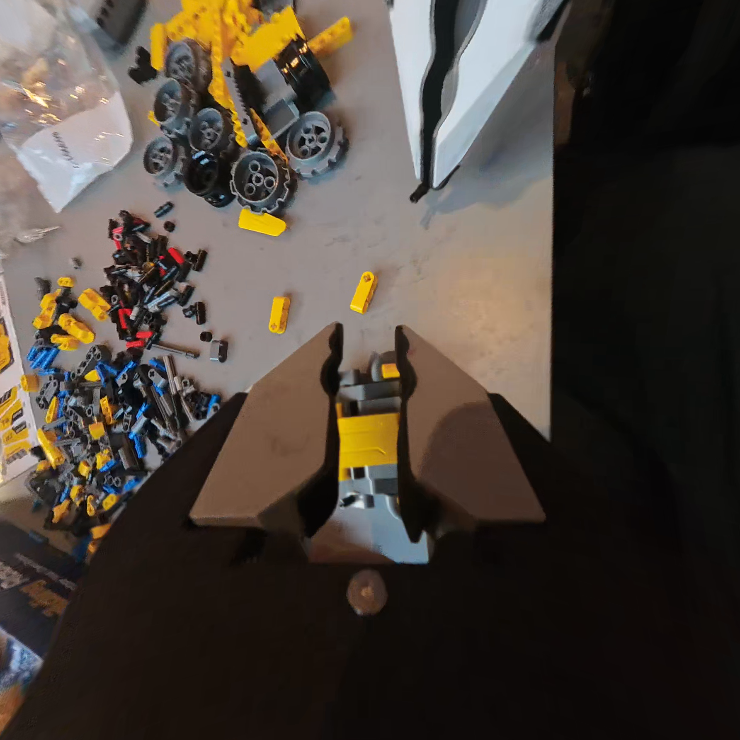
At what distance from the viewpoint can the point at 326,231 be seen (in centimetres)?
20.8

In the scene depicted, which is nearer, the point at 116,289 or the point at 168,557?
the point at 168,557

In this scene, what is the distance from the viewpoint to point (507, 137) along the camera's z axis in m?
0.173

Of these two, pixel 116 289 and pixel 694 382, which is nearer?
pixel 694 382

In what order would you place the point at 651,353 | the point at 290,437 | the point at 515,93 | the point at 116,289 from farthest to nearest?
the point at 116,289, the point at 651,353, the point at 515,93, the point at 290,437

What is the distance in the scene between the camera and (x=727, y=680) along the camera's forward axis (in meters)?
0.218

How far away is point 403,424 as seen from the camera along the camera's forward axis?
0.283ft

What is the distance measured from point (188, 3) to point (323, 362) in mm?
334

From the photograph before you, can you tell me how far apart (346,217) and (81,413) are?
26.2 centimetres

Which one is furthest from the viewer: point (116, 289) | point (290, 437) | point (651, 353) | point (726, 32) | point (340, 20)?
point (726, 32)

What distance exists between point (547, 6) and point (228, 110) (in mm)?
212

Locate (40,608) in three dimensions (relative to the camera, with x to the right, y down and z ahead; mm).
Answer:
(-215, 155, 224)

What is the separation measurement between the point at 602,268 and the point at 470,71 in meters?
0.182

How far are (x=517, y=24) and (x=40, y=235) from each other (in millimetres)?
405

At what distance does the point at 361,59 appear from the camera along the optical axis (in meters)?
0.203

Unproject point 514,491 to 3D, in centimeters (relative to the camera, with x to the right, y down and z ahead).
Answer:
(3.0, 2.5, 6.9)

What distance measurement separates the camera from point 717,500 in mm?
233

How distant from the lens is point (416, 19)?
12.4 cm

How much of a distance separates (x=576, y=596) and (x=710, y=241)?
0.272 metres

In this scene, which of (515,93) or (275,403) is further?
(515,93)

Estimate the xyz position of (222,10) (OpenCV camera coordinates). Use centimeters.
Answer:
(-10.4, -25.4, 22.6)

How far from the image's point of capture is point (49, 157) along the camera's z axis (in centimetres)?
27.0

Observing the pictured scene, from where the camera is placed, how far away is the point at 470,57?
4.73 inches
